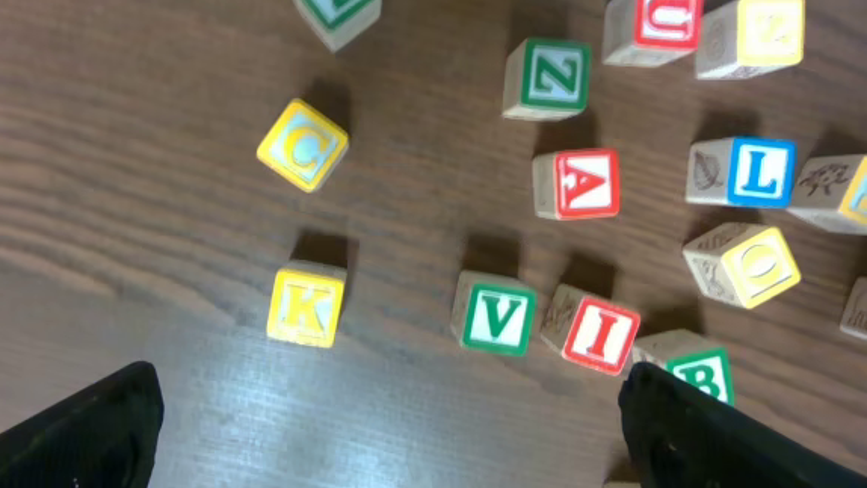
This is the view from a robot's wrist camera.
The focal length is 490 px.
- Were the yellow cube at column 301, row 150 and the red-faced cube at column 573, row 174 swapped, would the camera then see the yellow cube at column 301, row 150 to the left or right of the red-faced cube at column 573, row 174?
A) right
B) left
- A
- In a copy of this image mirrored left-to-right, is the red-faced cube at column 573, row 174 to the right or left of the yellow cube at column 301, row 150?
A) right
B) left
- B
